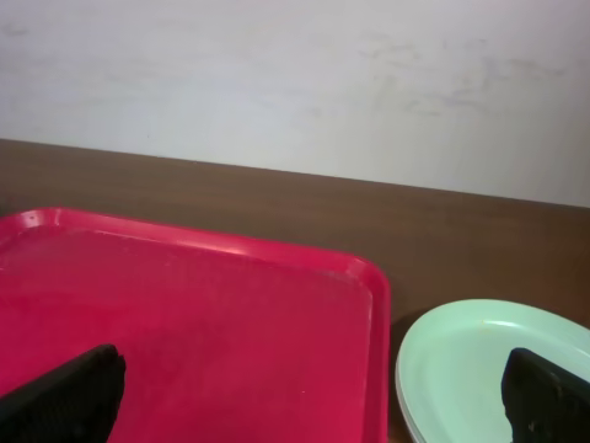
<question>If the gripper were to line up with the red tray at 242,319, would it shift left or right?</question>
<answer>Left.</answer>
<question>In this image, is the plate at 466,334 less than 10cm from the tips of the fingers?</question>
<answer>Nope.</answer>
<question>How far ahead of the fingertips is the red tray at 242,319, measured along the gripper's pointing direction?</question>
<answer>0.206m.</answer>
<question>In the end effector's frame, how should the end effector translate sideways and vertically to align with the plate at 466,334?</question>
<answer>Right by 0.130m / down by 0.155m.</answer>
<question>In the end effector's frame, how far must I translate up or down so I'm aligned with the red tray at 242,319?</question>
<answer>Down by 0.150m.</answer>
